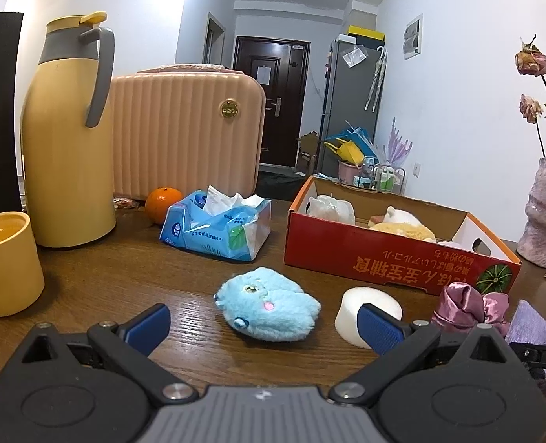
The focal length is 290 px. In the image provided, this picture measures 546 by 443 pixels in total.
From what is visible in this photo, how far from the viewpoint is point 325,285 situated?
338mm

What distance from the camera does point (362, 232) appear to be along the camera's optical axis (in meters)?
0.329

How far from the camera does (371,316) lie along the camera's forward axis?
0.395 feet

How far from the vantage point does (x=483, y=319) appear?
0.773 feet

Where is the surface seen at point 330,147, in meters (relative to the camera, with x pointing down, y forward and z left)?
(-0.740, 2.820, -0.569)

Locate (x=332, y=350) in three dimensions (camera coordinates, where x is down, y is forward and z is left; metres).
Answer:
(0.113, 0.238, -0.053)

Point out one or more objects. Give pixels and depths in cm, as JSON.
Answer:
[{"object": "pink suitcase", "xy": [184, 133], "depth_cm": 44.9}, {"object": "yellow thermos", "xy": [66, 137], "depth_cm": 28.0}, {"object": "blue plush toy", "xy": [268, 304], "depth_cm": 23.4}, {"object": "white foam cylinder", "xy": [348, 316], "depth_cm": 24.7}, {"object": "tissue pack", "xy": [219, 227], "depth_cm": 36.0}]

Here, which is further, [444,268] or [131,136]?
[131,136]

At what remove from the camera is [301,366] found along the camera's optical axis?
0.715 ft

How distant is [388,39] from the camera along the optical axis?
2.477 metres

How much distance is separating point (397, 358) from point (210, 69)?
0.531 m

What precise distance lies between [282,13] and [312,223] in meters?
4.843

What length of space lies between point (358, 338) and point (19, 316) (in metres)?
0.333

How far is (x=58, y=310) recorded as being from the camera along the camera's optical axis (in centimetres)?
22.2

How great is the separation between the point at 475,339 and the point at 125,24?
327.7 centimetres

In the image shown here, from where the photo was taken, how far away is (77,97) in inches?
10.75

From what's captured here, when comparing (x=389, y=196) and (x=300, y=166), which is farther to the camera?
(x=300, y=166)

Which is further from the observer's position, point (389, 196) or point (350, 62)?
point (350, 62)
